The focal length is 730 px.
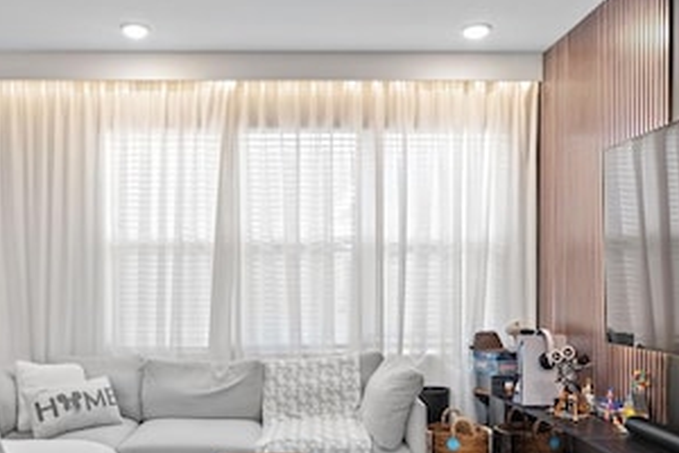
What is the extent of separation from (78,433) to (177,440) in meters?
0.59

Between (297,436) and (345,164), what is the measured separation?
188cm

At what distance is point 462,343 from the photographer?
4849 mm

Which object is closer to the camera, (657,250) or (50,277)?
(657,250)

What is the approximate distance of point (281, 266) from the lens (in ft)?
15.7

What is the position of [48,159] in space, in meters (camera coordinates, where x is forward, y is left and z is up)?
(4.73, 1.91, 0.43)

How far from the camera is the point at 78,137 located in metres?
4.76

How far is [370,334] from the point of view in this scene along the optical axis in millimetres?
4810

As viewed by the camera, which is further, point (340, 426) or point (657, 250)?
point (340, 426)

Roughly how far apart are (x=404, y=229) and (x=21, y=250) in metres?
2.50

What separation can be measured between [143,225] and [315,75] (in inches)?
58.1

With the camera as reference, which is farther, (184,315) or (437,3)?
(184,315)

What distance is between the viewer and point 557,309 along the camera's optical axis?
463 cm

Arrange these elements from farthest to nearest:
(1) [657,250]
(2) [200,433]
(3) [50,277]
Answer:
(3) [50,277]
(2) [200,433]
(1) [657,250]

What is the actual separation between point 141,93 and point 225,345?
174 cm

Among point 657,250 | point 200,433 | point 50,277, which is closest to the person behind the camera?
point 657,250

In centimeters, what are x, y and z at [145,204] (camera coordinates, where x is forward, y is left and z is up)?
(477, 128, 13)

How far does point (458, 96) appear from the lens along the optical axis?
500 centimetres

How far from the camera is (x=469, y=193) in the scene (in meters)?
4.96

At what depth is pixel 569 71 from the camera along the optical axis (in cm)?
459

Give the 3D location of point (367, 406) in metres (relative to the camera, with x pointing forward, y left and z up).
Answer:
(3.99, -0.15, -1.00)

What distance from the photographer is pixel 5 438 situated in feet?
12.4

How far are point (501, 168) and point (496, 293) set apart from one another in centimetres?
82
